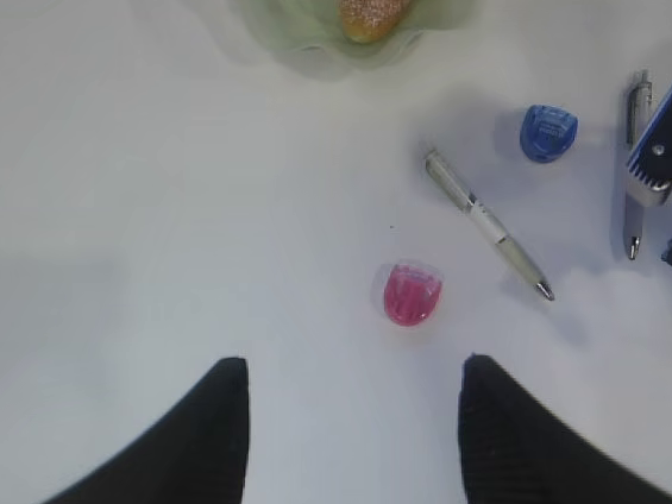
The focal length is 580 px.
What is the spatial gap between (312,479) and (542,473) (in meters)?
0.347

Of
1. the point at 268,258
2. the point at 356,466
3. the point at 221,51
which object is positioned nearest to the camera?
the point at 356,466

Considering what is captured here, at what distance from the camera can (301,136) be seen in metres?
0.448

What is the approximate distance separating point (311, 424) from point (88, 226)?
21.8 centimetres

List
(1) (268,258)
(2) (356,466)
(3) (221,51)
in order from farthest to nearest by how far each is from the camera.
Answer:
(3) (221,51)
(1) (268,258)
(2) (356,466)

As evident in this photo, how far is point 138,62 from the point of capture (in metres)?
0.463

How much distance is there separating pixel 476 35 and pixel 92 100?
1.000ft

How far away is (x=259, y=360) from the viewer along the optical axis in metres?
0.415

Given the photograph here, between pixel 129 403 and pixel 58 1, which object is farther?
pixel 58 1

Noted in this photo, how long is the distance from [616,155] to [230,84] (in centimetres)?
30.0

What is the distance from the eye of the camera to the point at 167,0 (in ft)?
1.553

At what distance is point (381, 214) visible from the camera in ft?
1.426

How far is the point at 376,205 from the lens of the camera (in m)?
0.436

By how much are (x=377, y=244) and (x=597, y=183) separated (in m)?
0.171

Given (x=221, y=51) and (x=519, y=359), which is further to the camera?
(x=221, y=51)

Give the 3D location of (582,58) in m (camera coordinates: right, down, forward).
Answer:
(0.192, -0.151, 0.457)

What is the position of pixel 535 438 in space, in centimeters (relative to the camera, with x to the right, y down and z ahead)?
(2.9, 2.7, 8.6)

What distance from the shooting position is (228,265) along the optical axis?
429 mm

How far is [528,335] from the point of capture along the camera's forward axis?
0.415m

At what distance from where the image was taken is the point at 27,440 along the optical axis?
408mm

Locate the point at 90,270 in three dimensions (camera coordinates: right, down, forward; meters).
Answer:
(-0.178, 0.013, 0.431)

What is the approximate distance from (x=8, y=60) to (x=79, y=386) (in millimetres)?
262

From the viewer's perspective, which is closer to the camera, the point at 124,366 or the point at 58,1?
the point at 124,366
